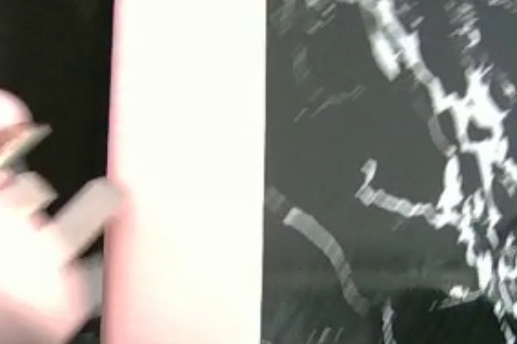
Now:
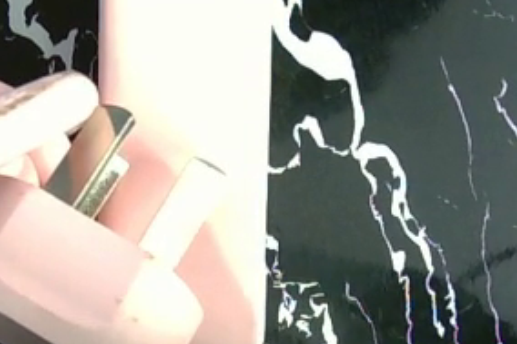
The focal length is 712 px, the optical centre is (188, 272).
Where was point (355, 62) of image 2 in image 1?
hidden
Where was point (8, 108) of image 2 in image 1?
moved
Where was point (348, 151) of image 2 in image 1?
out of view
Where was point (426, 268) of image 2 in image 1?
out of view
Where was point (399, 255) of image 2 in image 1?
out of view
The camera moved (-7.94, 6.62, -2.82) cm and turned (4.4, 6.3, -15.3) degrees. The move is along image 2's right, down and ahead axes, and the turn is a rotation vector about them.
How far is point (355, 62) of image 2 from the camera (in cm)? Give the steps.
In image 1: hidden, so can't triangulate
Depth: about 20.2 cm
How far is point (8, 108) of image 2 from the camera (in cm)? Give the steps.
In image 1: it moved, so can't triangulate
Depth: about 8.9 cm
